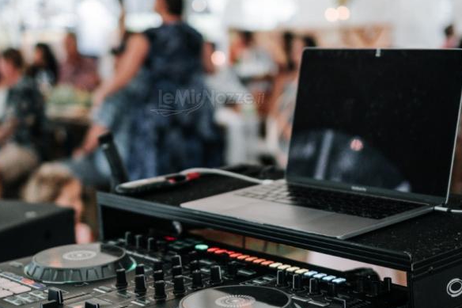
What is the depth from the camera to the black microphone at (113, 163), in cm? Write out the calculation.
Edges: (103, 133), (121, 184)
Physical size parallel to the image plane: about 9.4 cm
Size in the image = sqrt((121 - 103)^2 + (184 - 133)^2) = 54 px
Focal length: about 760 px
Distance from the camera = focal length * physical size / size in the image = 760 * 9.4 / 54 = 132.3 cm
